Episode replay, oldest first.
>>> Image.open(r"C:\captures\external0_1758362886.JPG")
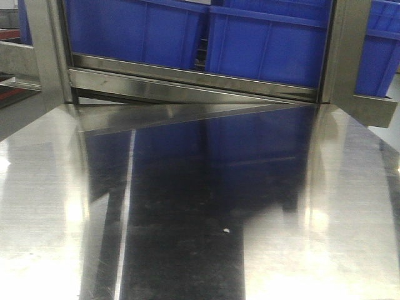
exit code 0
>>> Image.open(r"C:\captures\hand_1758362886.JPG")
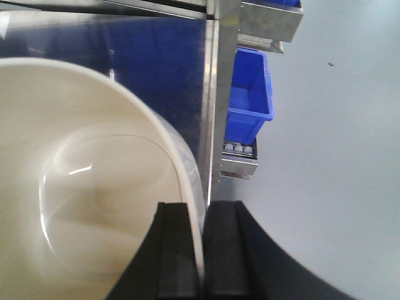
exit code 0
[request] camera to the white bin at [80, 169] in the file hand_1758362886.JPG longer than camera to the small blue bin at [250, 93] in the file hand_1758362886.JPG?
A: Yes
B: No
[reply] B
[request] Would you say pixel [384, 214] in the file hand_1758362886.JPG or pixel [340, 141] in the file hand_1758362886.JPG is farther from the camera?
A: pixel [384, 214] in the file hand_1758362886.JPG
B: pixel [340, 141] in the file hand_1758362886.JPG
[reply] B
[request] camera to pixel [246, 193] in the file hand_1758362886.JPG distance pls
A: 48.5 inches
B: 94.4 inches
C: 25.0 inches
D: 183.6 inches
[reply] A
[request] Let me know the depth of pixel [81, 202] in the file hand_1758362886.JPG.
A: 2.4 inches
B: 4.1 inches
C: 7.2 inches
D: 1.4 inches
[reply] C
